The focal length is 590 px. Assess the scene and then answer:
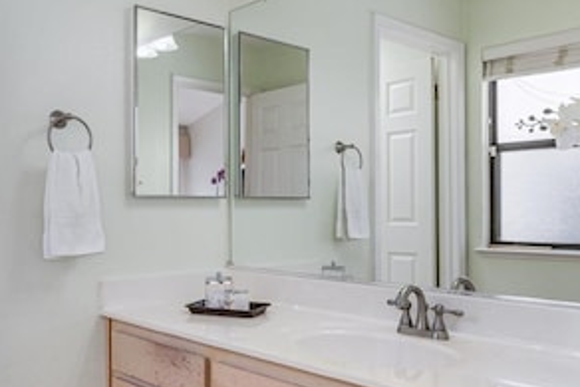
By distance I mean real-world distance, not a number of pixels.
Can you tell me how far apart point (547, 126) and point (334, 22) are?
806 millimetres

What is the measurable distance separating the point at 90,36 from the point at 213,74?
0.52 meters

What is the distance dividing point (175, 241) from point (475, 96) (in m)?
1.16

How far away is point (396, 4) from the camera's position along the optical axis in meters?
1.85

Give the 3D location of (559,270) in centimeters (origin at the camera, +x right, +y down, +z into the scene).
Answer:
(66, 19, 154)

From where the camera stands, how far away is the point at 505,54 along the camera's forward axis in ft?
5.39

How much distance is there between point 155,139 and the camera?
83.6 inches

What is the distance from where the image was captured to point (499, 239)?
5.43ft

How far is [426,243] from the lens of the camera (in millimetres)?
1797

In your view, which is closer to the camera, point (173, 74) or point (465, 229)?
point (465, 229)

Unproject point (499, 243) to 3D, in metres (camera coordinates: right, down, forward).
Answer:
(0.56, 0.13, 1.65)

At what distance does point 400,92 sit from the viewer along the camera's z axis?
1.86 m

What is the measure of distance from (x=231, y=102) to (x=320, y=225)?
65 cm

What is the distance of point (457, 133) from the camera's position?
174 cm

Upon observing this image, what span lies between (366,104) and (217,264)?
87 centimetres

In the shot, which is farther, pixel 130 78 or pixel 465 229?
pixel 130 78

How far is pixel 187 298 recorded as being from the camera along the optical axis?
2.20 m

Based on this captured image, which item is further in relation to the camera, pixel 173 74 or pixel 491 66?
pixel 173 74

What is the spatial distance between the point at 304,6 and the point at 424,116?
644mm

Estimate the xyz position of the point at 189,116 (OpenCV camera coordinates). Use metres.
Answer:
(-0.39, -0.30, 2.23)

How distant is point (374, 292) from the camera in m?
1.87
